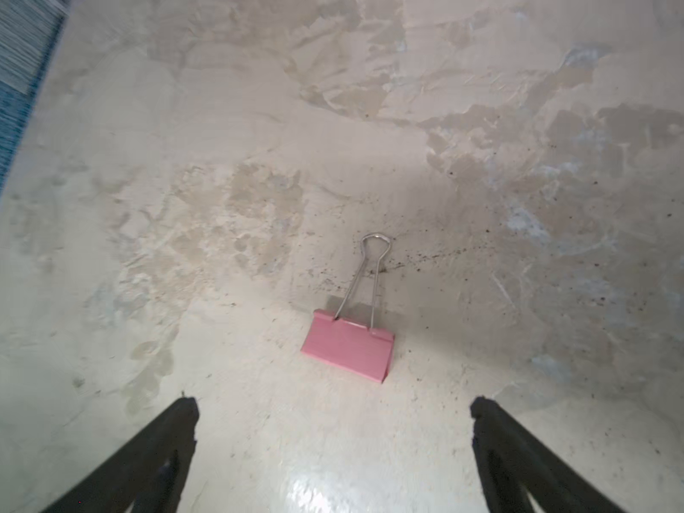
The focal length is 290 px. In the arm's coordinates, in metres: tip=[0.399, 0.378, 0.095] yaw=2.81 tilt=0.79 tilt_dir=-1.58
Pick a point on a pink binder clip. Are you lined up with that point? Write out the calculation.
Pink binder clip: pixel (349, 350)
Where the gripper would land if lowered straight down: (377, 383)
Gap right in the image ≈ -0.016 m
Gap up in the image ≈ 0.018 m
Image right, in the arm's axes = (cos(yaw), sin(yaw)) = (cos(2.81), sin(2.81)) = (-0.946, 0.326)
Image up, in the arm's axes = (-sin(yaw), cos(yaw)) = (-0.326, -0.946)
Move = gap right × image right + gap up × image up = -0.016 × (-0.946, 0.326) + 0.018 × (-0.326, -0.946) = (0.009, -0.022) m
New position = tip + move = (0.399, 0.378) + (0.009, -0.022) = (0.408, 0.356) m
Distance to move = √(0.009² + (-0.022)²) = 0.024 m
Lined up (within 0.02 m)? 0.024 ≥ 0.02, so no
